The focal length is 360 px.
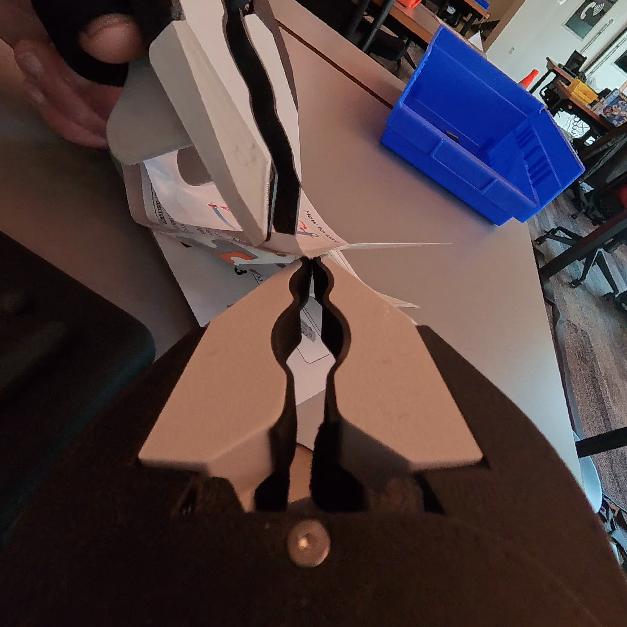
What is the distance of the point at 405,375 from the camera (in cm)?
8.2

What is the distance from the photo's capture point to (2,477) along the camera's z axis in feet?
0.355

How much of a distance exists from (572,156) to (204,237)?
448 mm

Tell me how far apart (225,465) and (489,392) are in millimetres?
55

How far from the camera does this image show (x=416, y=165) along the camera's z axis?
426mm

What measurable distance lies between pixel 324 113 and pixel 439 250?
0.205m

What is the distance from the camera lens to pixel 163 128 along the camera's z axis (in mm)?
119

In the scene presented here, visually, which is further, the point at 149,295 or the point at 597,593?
the point at 149,295

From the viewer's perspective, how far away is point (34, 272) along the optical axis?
0.144m

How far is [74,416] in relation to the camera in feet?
0.412

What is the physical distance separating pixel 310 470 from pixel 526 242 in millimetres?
448

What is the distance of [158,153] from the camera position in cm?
12.3

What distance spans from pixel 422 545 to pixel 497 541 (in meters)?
0.011

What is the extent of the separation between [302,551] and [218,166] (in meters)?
0.101

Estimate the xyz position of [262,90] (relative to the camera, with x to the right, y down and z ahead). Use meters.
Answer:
(-0.020, -0.087, 0.135)

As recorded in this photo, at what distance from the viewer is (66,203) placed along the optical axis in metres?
0.184

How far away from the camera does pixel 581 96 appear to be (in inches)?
130.81

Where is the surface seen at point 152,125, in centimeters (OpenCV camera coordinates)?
(-5.6, -6.6, 12.1)

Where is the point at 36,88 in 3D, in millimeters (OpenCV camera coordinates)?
(-128, -104, 159)
